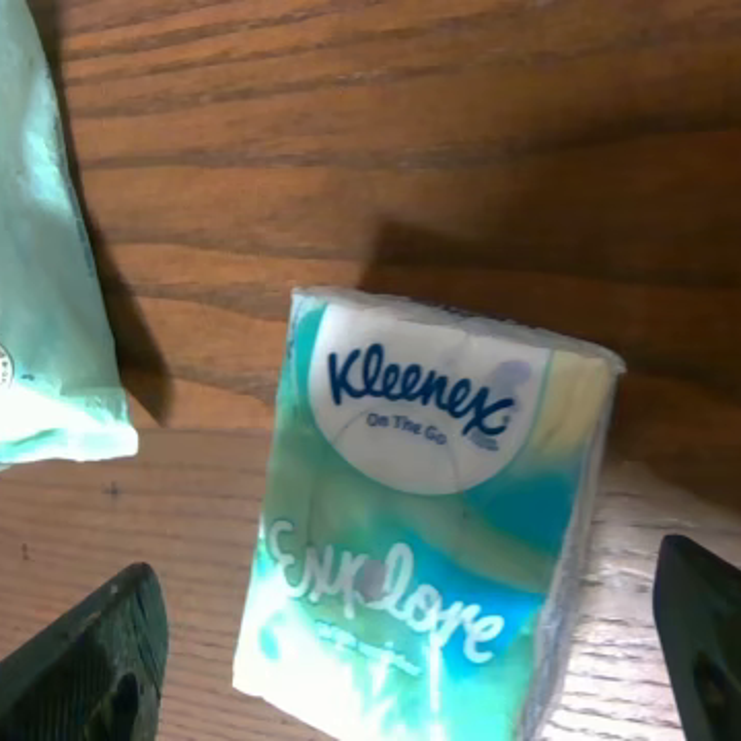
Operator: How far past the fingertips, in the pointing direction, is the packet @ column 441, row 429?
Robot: 0.5 inches.
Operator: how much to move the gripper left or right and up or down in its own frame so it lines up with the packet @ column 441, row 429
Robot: 0.3 inches right; 0.9 inches up.
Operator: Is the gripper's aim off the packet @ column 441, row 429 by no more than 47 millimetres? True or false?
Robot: True.
